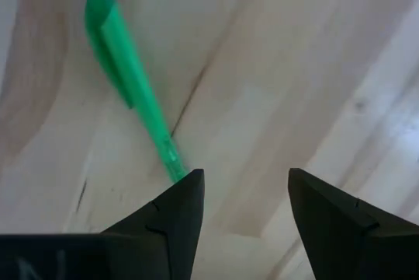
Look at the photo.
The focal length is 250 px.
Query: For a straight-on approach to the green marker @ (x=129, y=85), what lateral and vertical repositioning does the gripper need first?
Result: Left by 66 mm, up by 35 mm
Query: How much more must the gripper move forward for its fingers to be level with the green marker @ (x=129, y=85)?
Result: 46 mm
